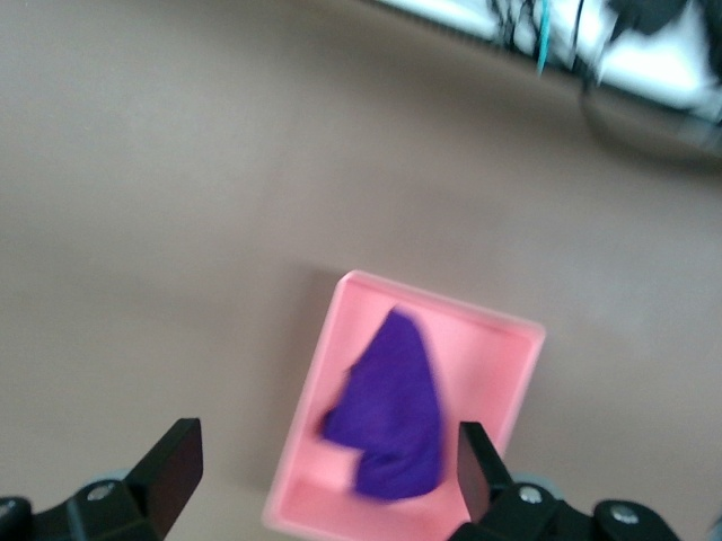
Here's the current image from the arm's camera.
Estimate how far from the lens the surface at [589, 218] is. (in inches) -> 23.1 in
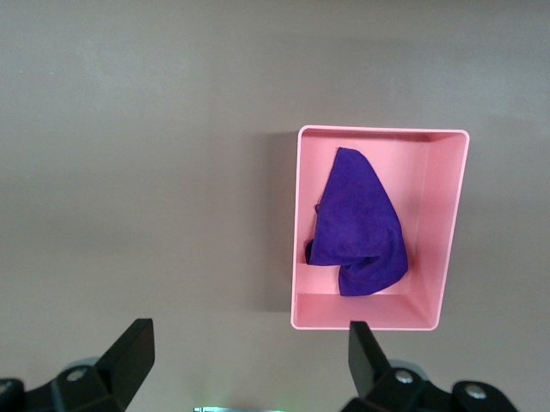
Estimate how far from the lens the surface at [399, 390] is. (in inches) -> 3.9 in
